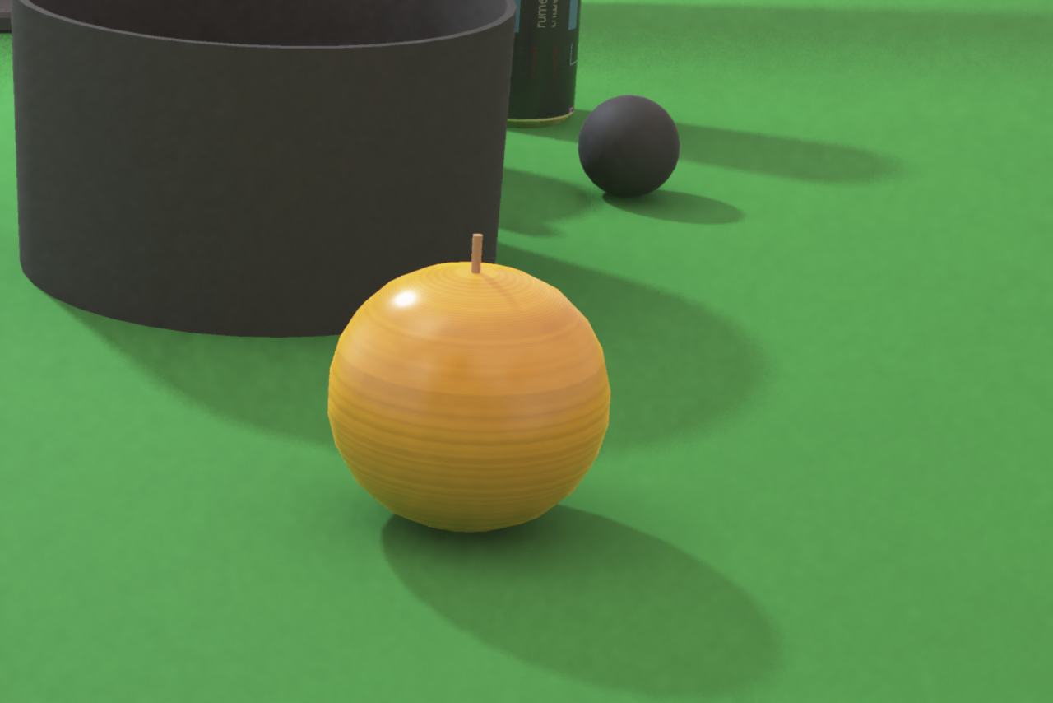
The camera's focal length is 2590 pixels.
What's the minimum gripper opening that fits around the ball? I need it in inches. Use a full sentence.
The width across the ball works out to 1.6 in.
